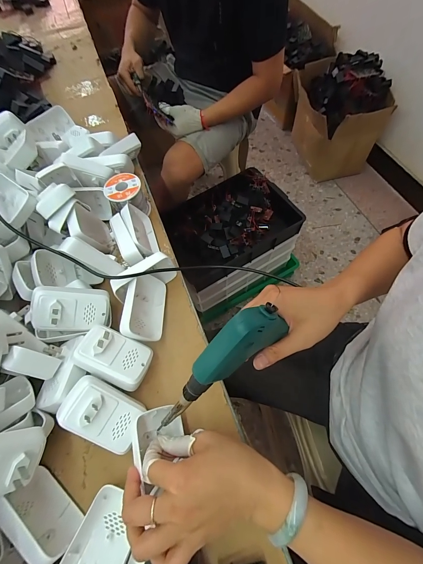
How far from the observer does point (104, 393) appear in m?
0.303

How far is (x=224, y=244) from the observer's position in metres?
0.977

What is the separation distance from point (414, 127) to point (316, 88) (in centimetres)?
51.9

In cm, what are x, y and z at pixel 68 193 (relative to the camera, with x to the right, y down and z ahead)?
(-20.2, -12.6, 36.6)

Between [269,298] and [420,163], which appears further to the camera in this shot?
[420,163]

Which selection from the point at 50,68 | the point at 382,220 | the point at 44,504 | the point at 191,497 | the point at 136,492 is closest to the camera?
the point at 191,497

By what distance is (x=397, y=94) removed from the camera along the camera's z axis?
1201mm

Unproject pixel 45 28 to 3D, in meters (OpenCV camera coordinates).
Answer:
(-0.571, -0.874, 0.892)

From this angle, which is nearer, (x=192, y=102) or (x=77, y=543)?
(x=77, y=543)

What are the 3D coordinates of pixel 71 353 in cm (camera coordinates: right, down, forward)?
(-18.1, 9.2, 33.4)

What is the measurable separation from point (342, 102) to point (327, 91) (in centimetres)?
10.0

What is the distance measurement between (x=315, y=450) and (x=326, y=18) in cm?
180.6

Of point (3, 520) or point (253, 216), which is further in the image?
point (253, 216)

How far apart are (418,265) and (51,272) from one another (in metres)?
0.472

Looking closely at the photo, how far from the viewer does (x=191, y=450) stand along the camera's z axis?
274mm

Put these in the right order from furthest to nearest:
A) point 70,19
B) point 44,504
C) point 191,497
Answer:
point 70,19 → point 44,504 → point 191,497

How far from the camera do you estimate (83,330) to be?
0.360 meters

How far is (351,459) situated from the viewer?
1.272 feet

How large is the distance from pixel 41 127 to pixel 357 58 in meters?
1.331

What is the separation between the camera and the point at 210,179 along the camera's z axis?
4.907ft

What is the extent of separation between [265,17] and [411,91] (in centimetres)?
77.7

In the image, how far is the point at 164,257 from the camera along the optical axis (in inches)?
14.90

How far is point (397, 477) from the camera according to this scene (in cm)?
28.5
